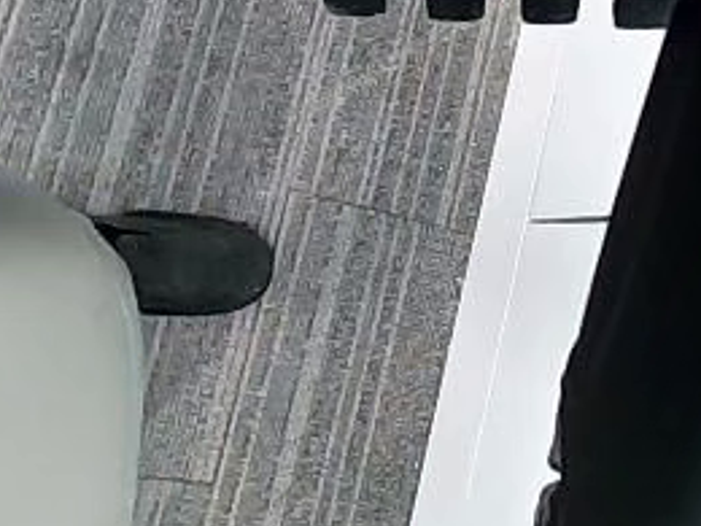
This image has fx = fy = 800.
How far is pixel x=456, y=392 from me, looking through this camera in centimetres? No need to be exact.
62 cm
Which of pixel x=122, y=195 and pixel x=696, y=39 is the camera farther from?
pixel x=122, y=195
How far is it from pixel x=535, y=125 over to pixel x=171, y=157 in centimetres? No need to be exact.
27 cm
